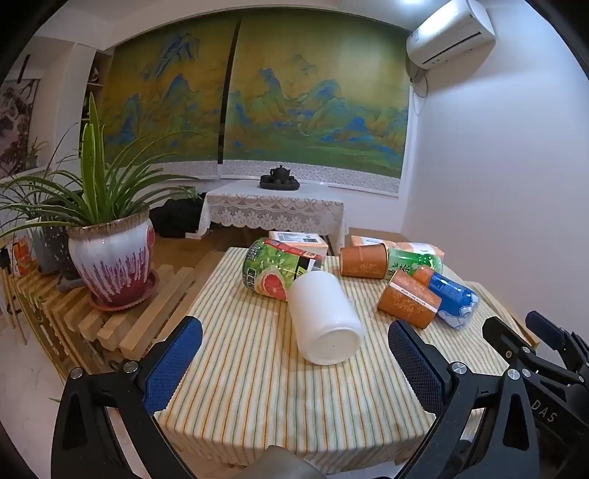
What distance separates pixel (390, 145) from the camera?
Roughly 160.0 cm from the viewpoint.
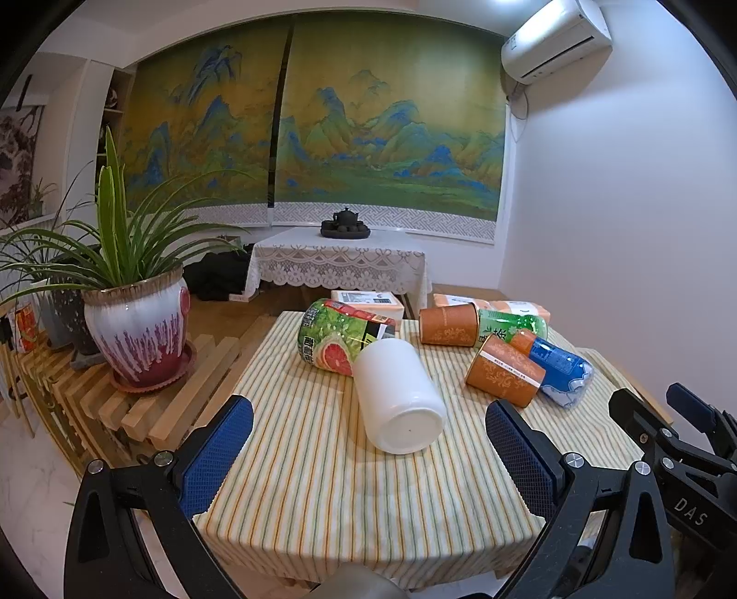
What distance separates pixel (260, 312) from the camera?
Roughly 124.4 cm from the viewpoint.
